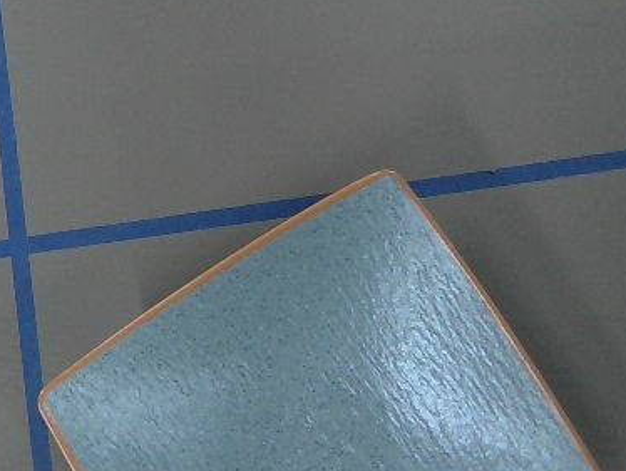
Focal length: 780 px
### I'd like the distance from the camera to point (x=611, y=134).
Approximately 45.2 cm

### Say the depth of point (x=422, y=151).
Approximately 44.6 cm

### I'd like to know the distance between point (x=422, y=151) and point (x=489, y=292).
Approximately 8.7 cm

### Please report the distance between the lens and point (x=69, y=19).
Approximately 43.5 cm

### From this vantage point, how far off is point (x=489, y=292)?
Approximately 44.7 cm

